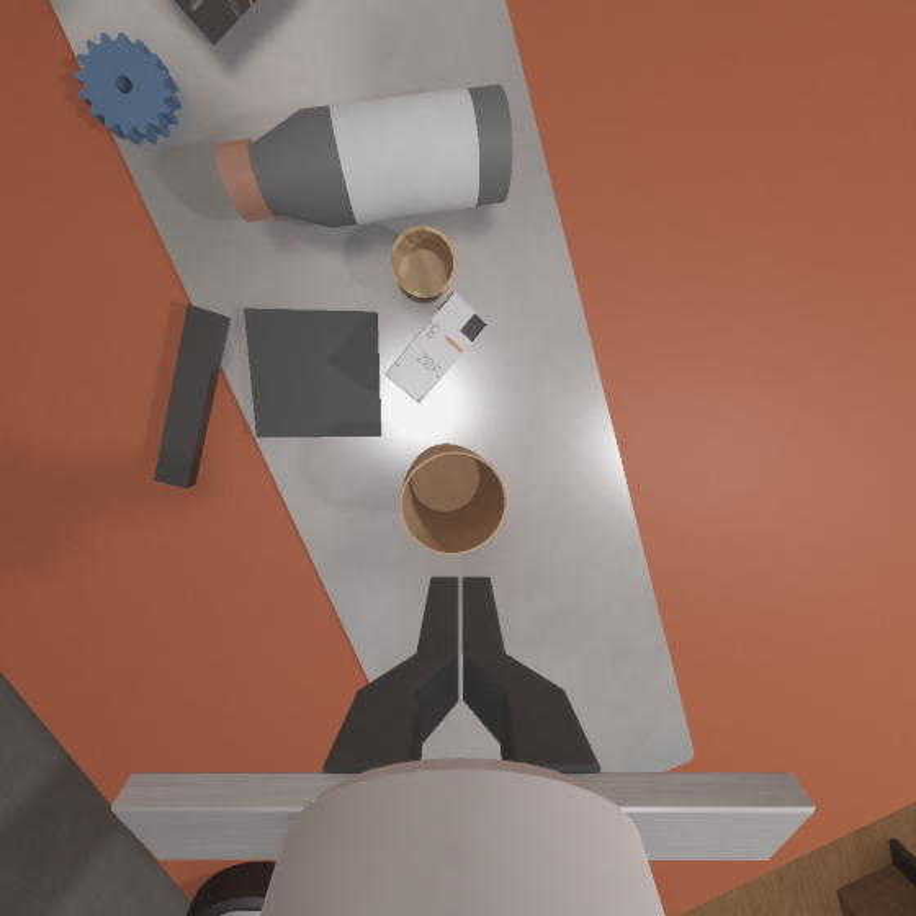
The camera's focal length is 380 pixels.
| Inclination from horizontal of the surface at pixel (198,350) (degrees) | 0 degrees |
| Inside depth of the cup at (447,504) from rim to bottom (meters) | 0.05 m |
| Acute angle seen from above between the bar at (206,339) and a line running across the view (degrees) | 73 degrees |
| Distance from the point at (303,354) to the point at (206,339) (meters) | 0.05 m |
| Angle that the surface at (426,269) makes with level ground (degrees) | 0 degrees |
